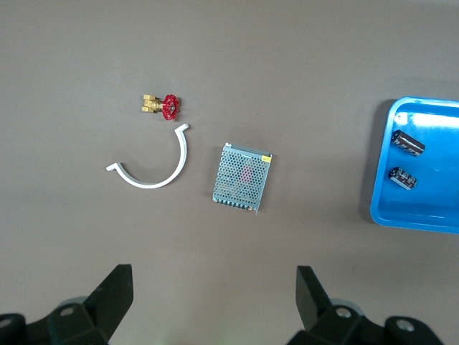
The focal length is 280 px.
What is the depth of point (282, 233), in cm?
62.2
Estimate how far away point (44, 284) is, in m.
0.670
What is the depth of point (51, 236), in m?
0.650
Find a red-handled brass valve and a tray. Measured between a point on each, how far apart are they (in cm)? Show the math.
Red-handled brass valve: at (153, 104), depth ≈ 56.7 cm
Tray: at (429, 206), depth ≈ 59.6 cm
Gap in the image plane ≈ 62.4 cm
Depth gap = 59.6 - 56.7 = 2.9 cm
Straight-line distance = sqrt(gap in the image plane^2 + depth gap^2) = sqrt(62.4^2 + 2.9^2) = 62.5 cm
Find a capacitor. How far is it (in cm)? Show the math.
Pixel: (400, 139)
Opposite edges: (392, 134), (422, 152)
Span in pixels = sqrt((422 - 392)^2 + (152 - 134)^2) = 35 px
Physical span ≈ 6.6 cm
Depth = focal length * physical span / span in pixels = 280 * 6.6 / 35 = 52.8 cm
